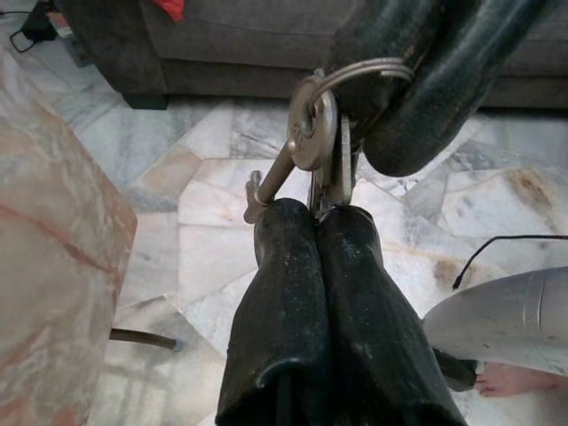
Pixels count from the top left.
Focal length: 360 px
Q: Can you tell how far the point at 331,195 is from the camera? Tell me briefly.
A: About 8.2 centimeters from the camera.
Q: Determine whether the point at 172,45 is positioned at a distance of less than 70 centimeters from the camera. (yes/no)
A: no
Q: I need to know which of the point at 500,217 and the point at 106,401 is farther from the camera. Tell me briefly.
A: The point at 500,217 lies farther out.
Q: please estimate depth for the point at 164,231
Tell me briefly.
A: Looks like 94.8 centimeters.
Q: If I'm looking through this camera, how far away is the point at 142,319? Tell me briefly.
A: Somewhere near 83.9 centimeters.
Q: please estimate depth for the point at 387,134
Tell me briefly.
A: The point at 387,134 sits about 6.9 centimeters away.
